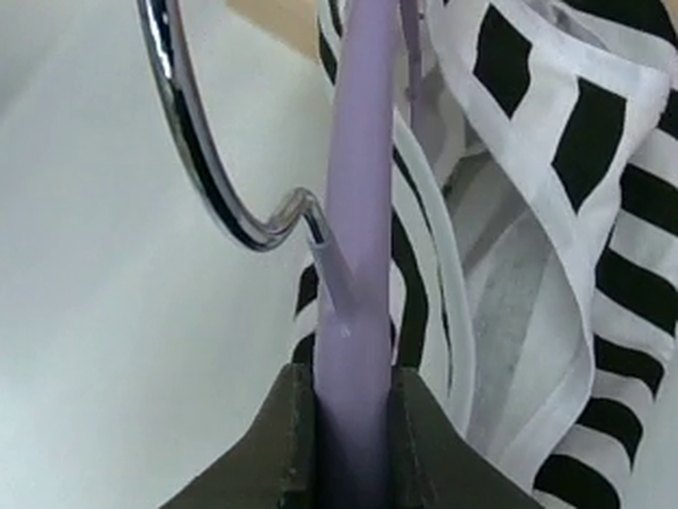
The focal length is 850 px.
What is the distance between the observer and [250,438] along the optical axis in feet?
0.35

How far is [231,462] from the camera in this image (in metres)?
0.10

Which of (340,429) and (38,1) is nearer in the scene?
(340,429)

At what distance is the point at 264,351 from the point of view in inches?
17.19

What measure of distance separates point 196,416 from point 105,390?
0.153ft

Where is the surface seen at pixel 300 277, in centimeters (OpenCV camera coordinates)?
(-2.0, 1.2, 44.3)

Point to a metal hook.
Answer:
[166, 29]

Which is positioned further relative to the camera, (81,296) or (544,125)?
(81,296)

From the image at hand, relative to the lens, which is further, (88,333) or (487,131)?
(88,333)

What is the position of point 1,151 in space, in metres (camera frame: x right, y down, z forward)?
(-0.175, -0.053, 0.447)

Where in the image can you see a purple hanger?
(361,118)

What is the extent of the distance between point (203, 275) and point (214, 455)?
0.09 meters

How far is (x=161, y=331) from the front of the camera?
0.43 metres

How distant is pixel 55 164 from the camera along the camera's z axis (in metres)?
0.45

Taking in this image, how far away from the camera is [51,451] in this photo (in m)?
0.41

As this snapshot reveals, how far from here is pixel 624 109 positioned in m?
0.27

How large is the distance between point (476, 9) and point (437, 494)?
19.8cm

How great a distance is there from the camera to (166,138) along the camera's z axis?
46.0 cm
